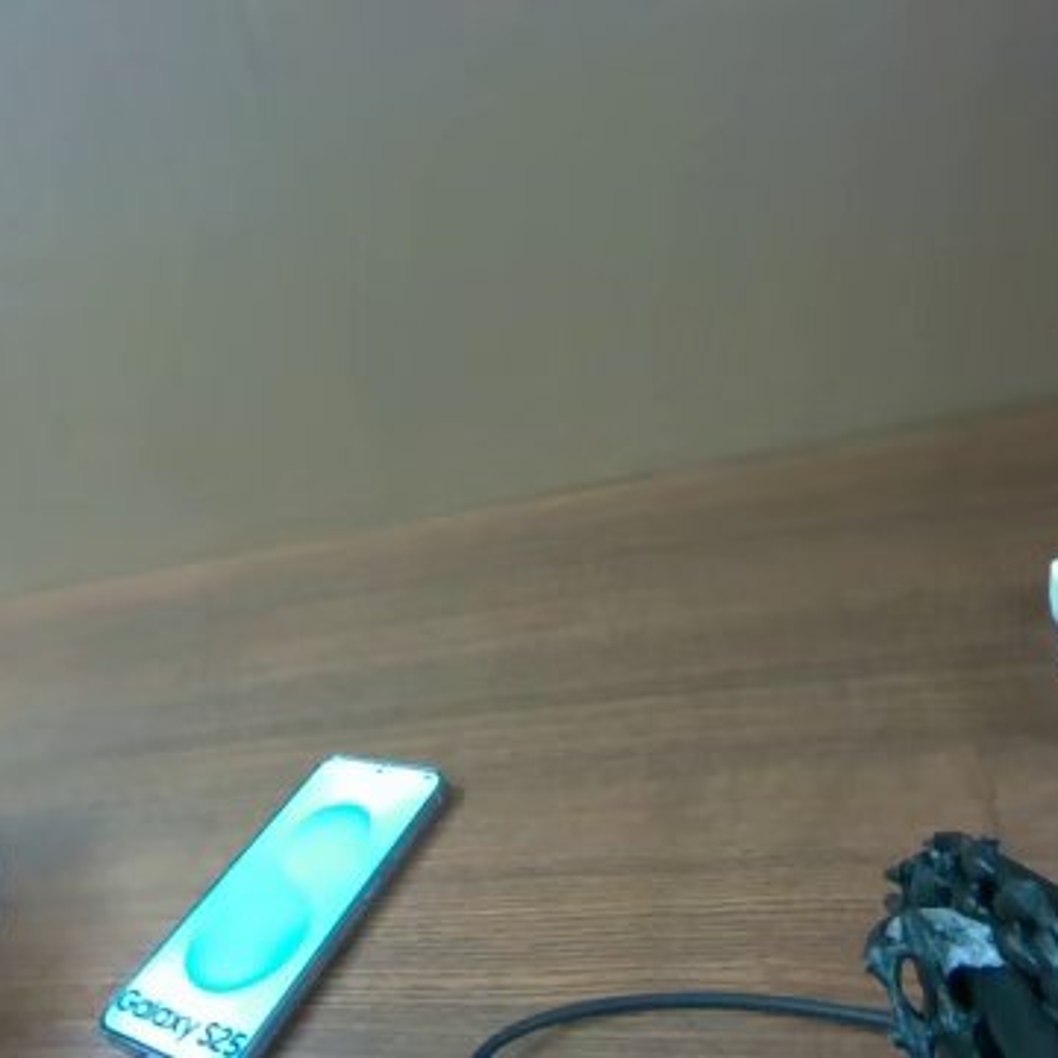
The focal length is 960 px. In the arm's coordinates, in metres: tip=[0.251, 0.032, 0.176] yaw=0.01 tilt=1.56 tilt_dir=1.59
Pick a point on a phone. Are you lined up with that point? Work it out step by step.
Phone: pixel (207, 1003)
Where the gripper would land, going straight down: below the image
Offset right in the image ≈ -0.142 m
Offset up in the image ≈ 0.153 m
Image right, in the arm's axes = (cos(yaw), sin(yaw)) = (cos(0.01), sin(0.01)) = (1.000, 0.010)
Image up, in the arm's axes = (-sin(yaw), cos(yaw)) = (-0.010, 1.000)
Move = offset right × image right + offset up × image up = -0.142 × (1.000, 0.010) + 0.153 × (-0.010, 1.000) = (-0.144, 0.152) m
Goal = tip + move = (0.251, 0.032) + (-0.144, 0.152) = (0.107, 0.184) m
Length of the move = √((-0.144)² + 0.152²) = 0.209 m
Lined up (within 0.02 m)? 0.209 ≥ 0.02, so no
